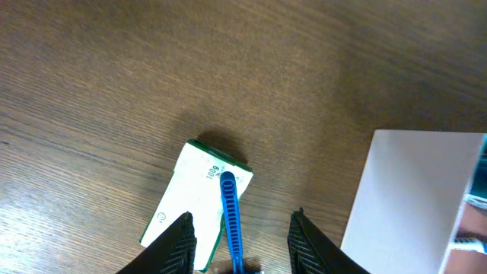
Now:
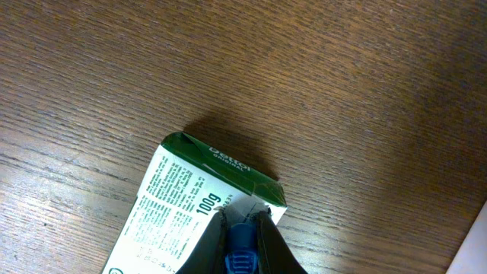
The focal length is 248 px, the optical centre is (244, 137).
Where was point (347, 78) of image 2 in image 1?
[285, 110]
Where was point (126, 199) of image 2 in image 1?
[162, 180]
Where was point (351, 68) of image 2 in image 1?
[287, 105]
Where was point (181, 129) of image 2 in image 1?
[197, 136]
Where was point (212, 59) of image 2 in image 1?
[216, 100]
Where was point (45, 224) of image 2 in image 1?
[106, 199]
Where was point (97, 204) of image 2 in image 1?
[143, 184]
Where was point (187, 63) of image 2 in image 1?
[203, 102]
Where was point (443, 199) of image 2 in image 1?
[341, 175]
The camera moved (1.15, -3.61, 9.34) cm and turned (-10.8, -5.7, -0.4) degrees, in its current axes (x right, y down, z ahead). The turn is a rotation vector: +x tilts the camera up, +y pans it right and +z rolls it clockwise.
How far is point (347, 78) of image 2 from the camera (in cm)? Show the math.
Same point in image 1: (285, 110)
Lens distortion: small
With the camera's turn undone = (285, 110) rotated by (10.8, 5.7, 0.4) degrees = (313, 60)
Shift in x = 313 - 347 = -34 px
Pixels from centre = 313 - 244 = 69 px
Depth = (focal length * move right - pixels from centre * move ahead) / shift = (248 * 1.15 - 69 * 9.34) / (-34) = (285.2 - 644.46) / (-34) = -359.26 / (-34) = 10.6 cm
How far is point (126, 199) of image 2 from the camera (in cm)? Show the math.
Same point in image 1: (162, 180)
Lens distortion: small
With the camera's turn undone = (162, 180) rotated by (10.8, 5.7, 0.4) degrees = (189, 132)
Shift in y = 132 - 199 = -67 px
Pixels from centre = 132 - 137 = -5 px
Depth = (focal length * move down - pixels from centre * move ahead) / shift = (248 * (-3.61) - (-5) * 9.34) / (-67) = (-895.28 - (-46.7)) / (-67) = -848.58 / (-67) = 12.7 cm
